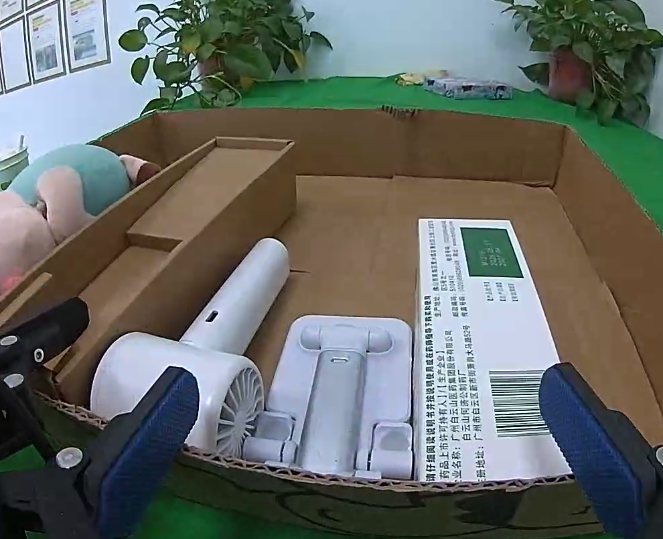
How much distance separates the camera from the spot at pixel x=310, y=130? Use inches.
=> About 17in.
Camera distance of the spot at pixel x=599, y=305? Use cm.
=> About 25cm.
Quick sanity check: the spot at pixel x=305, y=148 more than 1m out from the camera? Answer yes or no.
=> No.
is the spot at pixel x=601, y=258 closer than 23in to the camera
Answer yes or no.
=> Yes.
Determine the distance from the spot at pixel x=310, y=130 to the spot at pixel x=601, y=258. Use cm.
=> About 32cm.
